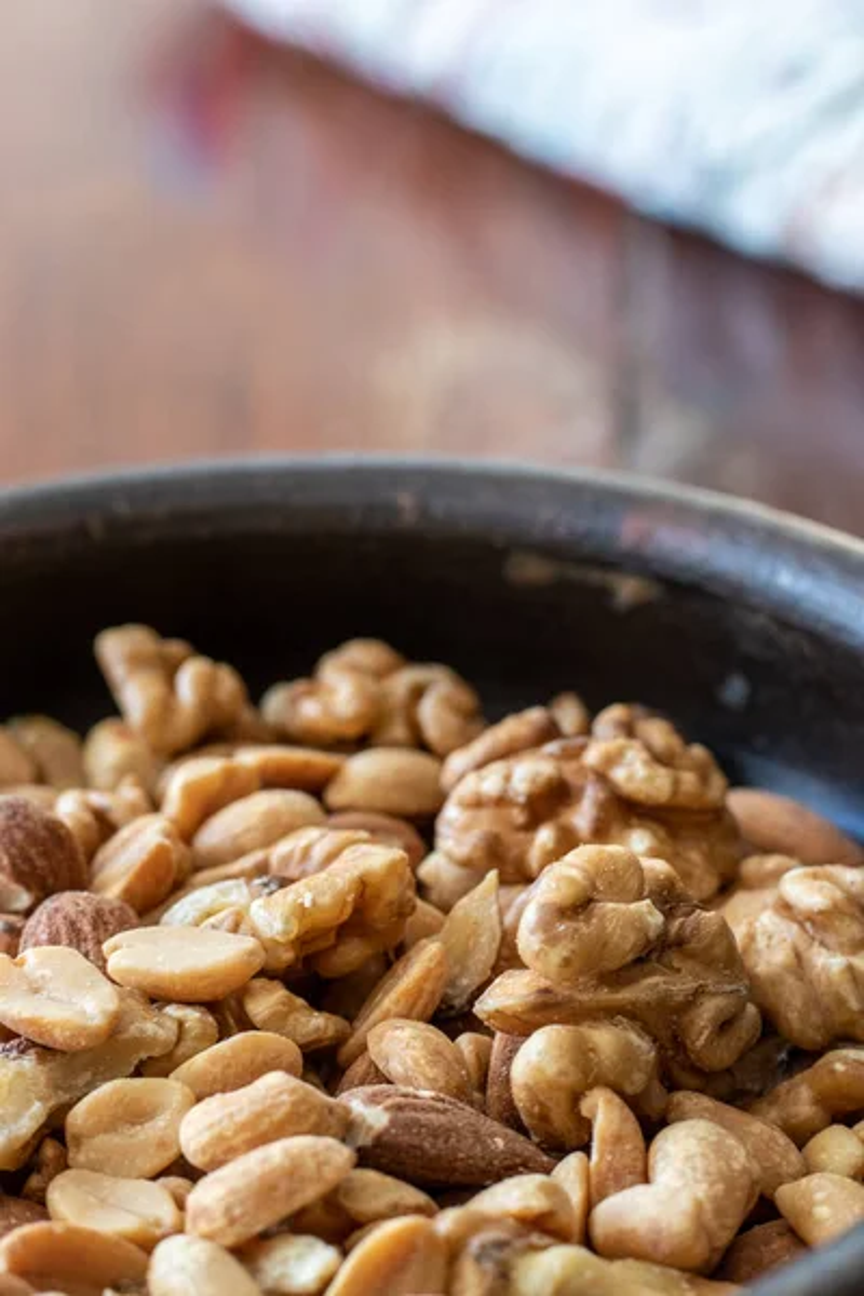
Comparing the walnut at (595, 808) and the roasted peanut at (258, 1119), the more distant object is the walnut.
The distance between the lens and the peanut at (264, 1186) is 22 cm.
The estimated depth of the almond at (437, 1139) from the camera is 23 cm.
